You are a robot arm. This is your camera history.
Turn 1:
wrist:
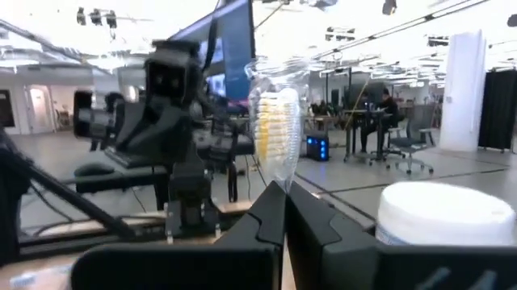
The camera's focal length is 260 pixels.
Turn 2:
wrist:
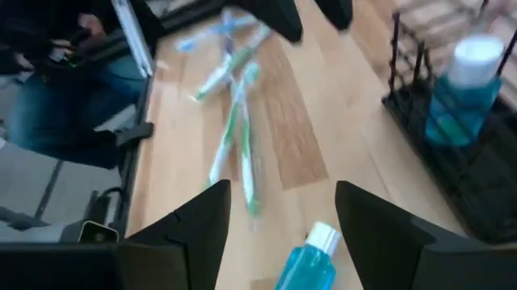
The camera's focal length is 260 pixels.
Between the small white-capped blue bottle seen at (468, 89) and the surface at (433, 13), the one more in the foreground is the small white-capped blue bottle seen at (468, 89).
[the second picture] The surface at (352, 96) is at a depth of 0.29 m.
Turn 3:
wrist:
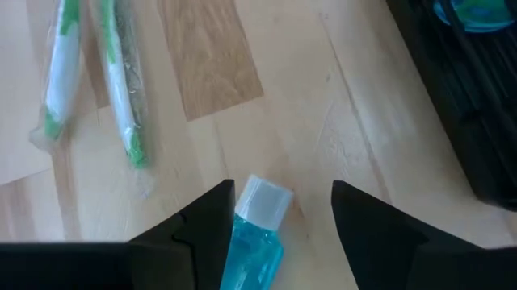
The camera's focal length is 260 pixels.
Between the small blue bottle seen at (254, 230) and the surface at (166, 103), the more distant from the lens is the surface at (166, 103).
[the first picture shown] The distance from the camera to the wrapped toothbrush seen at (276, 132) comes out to 0.10 m.
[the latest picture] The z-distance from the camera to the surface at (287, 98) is 0.14 m.
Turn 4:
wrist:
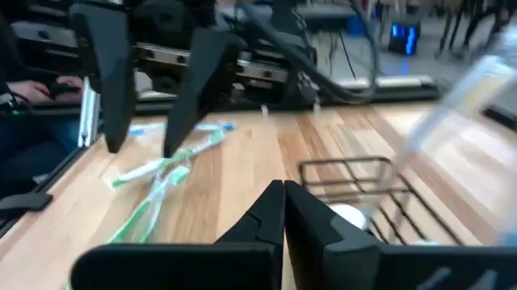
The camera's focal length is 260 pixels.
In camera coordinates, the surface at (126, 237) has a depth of 0.27 m.
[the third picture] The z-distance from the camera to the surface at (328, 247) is 0.13 m.
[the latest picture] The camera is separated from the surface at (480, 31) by 3.84 m.
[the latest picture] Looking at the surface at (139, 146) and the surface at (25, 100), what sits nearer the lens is the surface at (139, 146).
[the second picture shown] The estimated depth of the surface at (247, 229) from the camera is 0.24 m.
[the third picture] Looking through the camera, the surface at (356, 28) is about 0.14 m away.
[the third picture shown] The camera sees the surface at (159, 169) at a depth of 0.14 m.
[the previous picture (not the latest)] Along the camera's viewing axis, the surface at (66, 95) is 0.16 m out.
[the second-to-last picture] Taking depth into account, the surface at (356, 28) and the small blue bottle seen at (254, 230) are 0.12 m apart.
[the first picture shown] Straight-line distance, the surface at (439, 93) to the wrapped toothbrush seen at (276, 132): 6.24 m.
